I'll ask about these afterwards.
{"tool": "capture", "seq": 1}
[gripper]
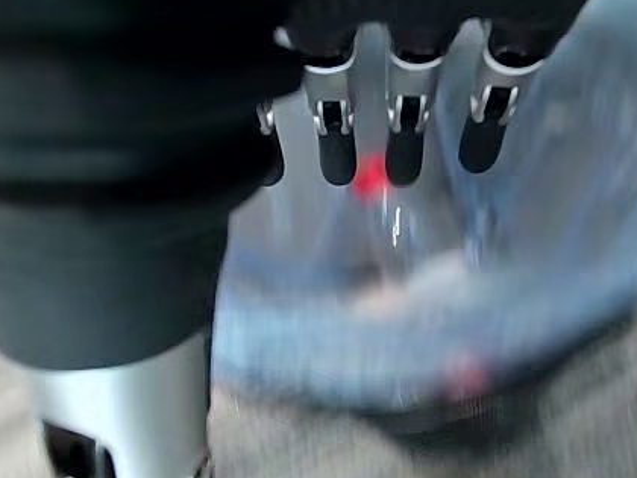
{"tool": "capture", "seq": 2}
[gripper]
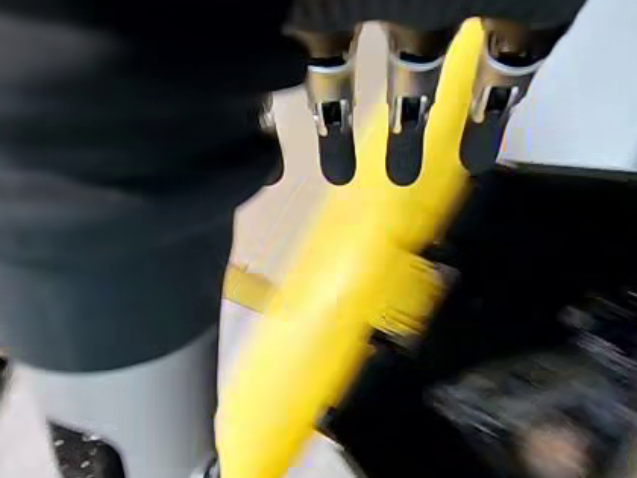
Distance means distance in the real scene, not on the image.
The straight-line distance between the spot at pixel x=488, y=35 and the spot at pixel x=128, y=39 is 3.8 inches.
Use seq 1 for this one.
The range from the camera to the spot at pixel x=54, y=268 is 2.8 inches.
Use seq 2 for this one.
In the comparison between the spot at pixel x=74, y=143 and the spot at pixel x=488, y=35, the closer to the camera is the spot at pixel x=74, y=143.
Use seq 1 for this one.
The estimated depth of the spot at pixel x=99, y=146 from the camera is 2.4 inches.
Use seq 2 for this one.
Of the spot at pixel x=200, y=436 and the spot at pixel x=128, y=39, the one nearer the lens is the spot at pixel x=128, y=39.
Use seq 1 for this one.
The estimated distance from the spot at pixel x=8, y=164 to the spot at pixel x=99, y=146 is 0.5 inches.
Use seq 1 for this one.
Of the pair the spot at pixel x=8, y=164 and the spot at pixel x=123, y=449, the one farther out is the spot at pixel x=123, y=449.
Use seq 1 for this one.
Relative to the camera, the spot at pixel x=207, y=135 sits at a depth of 2.8 inches.
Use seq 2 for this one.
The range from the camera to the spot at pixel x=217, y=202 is 2.2 inches.
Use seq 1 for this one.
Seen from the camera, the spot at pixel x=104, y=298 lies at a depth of 3.0 inches.
